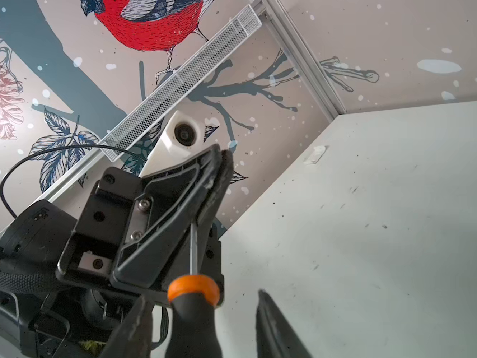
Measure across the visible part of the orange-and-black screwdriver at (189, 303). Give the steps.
Real size ≈ 1.7 cm
Edge pixels: (171, 303), (216, 303)
Size in pixels = 216 − 171 = 45 px
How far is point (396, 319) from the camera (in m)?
0.257
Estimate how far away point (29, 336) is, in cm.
21.1
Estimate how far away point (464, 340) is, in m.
0.212
